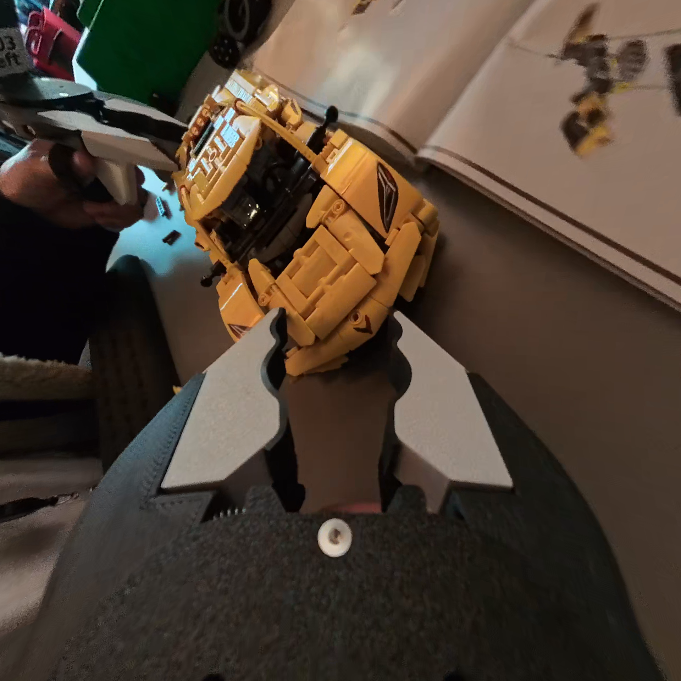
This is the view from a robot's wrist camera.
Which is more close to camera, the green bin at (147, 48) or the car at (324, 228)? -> car
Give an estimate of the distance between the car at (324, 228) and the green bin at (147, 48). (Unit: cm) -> 46.6
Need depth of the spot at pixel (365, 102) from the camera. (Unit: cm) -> 18.9
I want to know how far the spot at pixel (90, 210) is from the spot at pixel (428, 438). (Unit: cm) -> 37.5
